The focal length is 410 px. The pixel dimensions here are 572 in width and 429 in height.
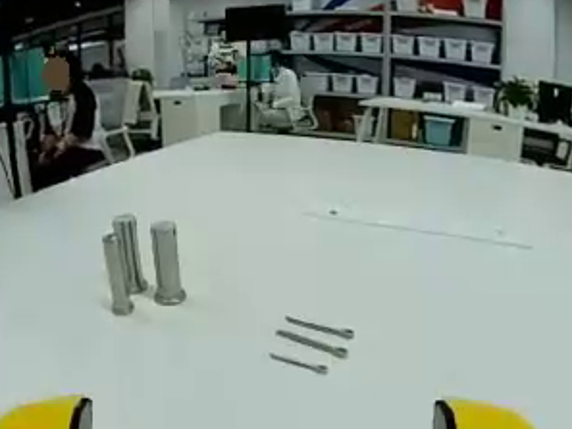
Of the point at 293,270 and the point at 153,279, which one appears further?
the point at 293,270

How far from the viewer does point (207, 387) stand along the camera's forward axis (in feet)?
0.729

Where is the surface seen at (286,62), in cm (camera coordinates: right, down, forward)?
(3.2, -200.8, 514.3)

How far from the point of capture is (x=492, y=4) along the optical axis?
13.782ft

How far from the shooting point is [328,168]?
77.2cm

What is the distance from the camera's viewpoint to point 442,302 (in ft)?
1.044

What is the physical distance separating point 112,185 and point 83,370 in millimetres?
462

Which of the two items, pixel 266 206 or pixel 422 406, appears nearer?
pixel 422 406

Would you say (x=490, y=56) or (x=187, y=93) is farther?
(x=490, y=56)

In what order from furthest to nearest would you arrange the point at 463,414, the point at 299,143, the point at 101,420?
the point at 299,143 > the point at 101,420 > the point at 463,414

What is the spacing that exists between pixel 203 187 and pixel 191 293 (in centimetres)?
32.2

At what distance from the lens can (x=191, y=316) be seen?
0.957 feet

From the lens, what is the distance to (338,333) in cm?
27.7

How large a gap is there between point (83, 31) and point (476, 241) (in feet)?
21.354

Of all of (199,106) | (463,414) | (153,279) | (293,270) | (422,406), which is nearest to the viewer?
(463,414)

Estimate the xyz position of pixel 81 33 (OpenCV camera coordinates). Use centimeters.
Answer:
(-304.3, -281.8, 523.9)

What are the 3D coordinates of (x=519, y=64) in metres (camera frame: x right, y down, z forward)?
(2.853, -1.799, 4.119)

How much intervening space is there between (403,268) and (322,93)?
4.902m

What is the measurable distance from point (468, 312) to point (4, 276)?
16.67 inches

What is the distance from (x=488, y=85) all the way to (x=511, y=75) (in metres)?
0.348

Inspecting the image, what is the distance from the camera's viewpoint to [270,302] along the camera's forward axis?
31.7 centimetres

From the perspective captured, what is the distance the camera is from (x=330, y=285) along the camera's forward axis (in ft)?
1.129

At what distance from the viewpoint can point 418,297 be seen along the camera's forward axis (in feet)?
1.076
